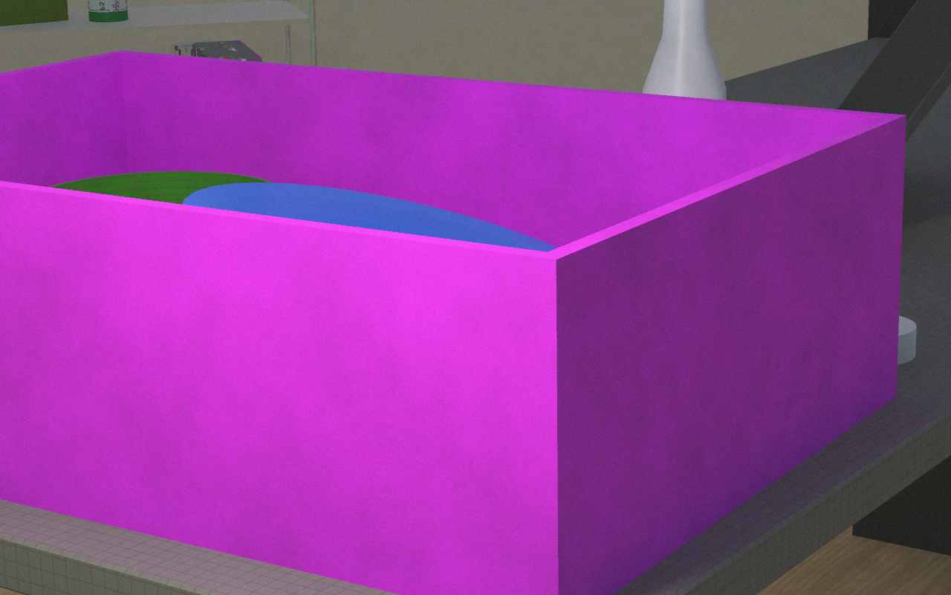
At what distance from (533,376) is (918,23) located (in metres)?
0.988

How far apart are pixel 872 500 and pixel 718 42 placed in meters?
2.777

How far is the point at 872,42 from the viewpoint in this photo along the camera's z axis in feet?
8.933

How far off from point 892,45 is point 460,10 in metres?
2.339

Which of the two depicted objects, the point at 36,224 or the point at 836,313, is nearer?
the point at 36,224

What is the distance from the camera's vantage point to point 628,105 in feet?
4.282

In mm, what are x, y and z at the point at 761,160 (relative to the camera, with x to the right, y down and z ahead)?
(171, -82, 1265)

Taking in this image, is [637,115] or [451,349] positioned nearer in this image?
[451,349]

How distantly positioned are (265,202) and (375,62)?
3084 mm

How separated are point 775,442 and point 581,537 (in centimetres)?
20.7

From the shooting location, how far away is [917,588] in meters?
2.761

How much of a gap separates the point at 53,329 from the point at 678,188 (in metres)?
0.419

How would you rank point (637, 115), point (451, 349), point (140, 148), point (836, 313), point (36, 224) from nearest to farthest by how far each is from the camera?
point (451, 349)
point (36, 224)
point (836, 313)
point (637, 115)
point (140, 148)

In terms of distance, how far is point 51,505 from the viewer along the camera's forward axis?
3.593 ft

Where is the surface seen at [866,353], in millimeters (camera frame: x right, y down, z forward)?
(225, 32, 1213)

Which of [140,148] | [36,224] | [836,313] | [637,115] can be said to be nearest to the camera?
[36,224]

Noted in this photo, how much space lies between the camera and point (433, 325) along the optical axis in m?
0.937

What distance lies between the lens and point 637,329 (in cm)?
96.5

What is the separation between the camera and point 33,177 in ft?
4.787

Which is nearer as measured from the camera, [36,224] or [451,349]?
[451,349]

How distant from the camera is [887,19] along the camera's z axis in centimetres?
275.1

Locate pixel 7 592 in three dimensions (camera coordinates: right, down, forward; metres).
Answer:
(-0.620, 0.390, 2.799)

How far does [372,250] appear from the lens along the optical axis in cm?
94.6
